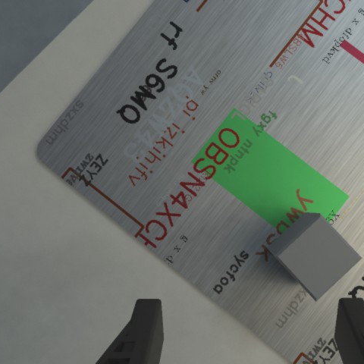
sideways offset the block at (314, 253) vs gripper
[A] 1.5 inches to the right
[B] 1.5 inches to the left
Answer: [A]
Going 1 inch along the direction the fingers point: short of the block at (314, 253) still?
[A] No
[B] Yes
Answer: [B]
